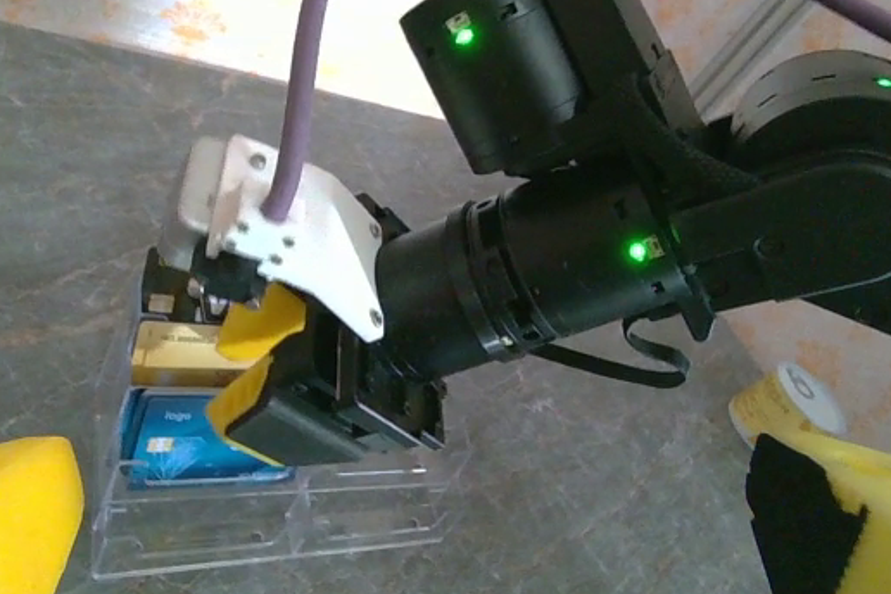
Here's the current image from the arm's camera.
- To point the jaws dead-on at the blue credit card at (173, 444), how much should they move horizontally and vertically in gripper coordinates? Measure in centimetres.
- left 11.1 centimetres, down 16.2 centimetres
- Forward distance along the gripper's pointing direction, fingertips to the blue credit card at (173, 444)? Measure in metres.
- 0.168 metres
